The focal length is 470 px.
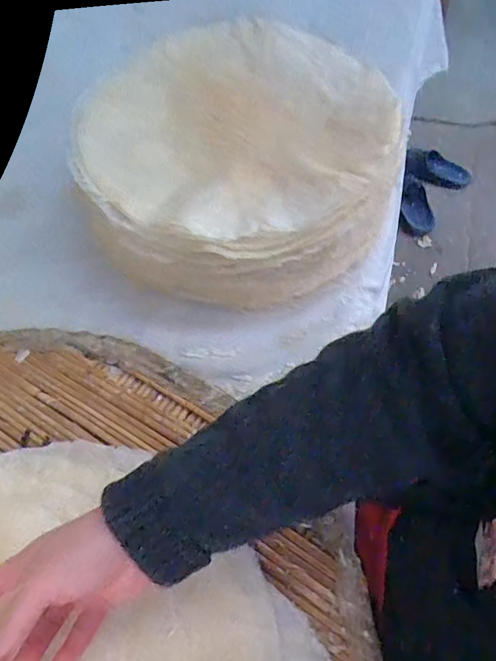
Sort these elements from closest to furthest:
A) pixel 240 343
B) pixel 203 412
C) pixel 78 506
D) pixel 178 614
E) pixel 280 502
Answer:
pixel 280 502 < pixel 178 614 < pixel 78 506 < pixel 203 412 < pixel 240 343

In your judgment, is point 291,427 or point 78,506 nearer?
point 291,427

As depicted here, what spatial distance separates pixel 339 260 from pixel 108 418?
30.0cm

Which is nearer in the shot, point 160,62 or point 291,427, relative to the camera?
point 291,427

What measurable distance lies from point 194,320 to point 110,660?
317mm

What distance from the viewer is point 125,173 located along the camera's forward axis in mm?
499

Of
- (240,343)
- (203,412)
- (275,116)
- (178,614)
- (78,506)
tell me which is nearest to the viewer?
(178,614)

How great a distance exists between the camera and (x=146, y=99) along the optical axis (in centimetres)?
55.9

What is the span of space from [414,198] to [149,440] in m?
1.482

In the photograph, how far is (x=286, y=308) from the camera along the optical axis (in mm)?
533

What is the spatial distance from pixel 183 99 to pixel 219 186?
16.6 centimetres

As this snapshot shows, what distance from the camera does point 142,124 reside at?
0.537m

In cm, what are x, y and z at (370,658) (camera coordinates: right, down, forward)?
(9.1, 24.5, 34.8)

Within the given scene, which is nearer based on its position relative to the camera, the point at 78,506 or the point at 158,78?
the point at 78,506

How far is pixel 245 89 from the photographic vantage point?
0.604 meters

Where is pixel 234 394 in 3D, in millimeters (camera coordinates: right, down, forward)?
(-14, 68, 489)

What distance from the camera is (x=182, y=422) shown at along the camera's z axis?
0.460 m

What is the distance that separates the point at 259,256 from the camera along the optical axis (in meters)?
0.462

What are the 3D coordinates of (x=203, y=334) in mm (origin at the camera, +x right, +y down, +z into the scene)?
(-49, 5, 520)

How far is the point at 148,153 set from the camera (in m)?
0.521

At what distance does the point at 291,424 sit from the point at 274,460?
0.083 feet

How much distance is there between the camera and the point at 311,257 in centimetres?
48.3

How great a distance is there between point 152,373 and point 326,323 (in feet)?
0.653
